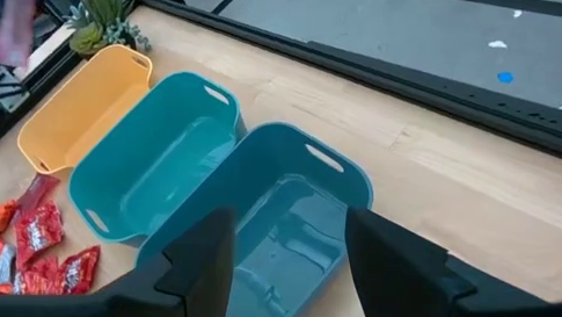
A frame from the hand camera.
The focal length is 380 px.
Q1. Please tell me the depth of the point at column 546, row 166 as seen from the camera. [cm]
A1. 34.6

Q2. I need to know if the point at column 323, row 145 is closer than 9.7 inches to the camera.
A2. No.

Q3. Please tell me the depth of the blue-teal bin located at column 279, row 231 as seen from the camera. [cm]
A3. 39.0

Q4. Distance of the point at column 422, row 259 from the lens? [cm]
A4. 7.4

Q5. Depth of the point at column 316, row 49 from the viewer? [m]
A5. 0.499

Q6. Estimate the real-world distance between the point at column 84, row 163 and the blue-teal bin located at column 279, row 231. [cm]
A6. 24.8

